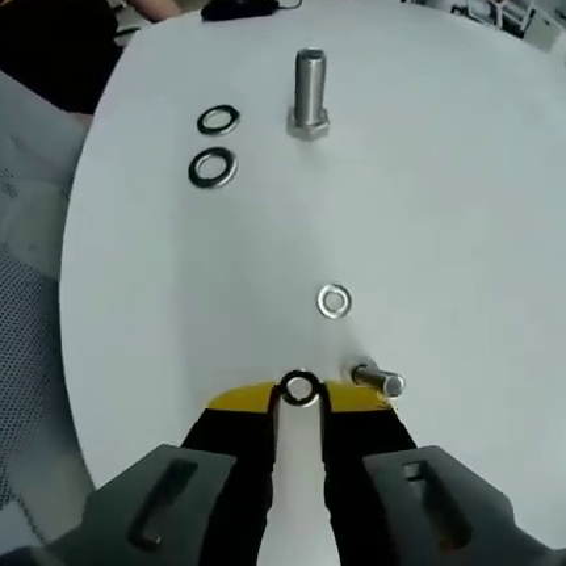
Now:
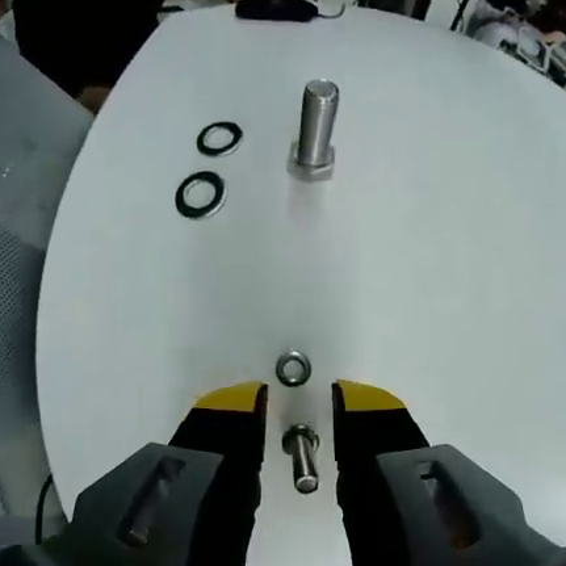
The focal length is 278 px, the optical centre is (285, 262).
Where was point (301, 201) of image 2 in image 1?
[306, 159]
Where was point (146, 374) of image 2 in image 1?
[185, 345]
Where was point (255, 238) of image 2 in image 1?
[271, 195]
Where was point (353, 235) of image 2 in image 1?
[359, 179]
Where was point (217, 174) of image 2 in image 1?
[224, 147]
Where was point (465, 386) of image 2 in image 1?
[491, 301]
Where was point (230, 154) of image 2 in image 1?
[231, 130]
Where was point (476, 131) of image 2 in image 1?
[446, 84]
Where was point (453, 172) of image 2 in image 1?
[434, 119]
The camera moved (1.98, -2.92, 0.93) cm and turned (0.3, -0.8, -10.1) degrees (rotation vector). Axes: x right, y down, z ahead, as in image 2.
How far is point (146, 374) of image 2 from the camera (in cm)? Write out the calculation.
Same point in image 1: (185, 345)
Lens distortion: too large to triangulate
Estimated depth: about 14.4 cm
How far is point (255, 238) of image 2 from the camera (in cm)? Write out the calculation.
Same point in image 1: (271, 195)
Lens distortion: small
Corrected for the turn = (271, 195) rotated by (-0.3, 0.8, 10.1) degrees = (287, 195)
Shift in y = 195 - 238 = -43 px
Pixels from centre = 195 - 262 = -67 px
Depth = (focal length * move down - pixels from centre * move ahead) / shift = (278 * (-2.92) - (-67) * 0.93) / (-43) = (-811.76 - (-62.31)) / (-43) = -749.45 / (-43) = 17.4 cm
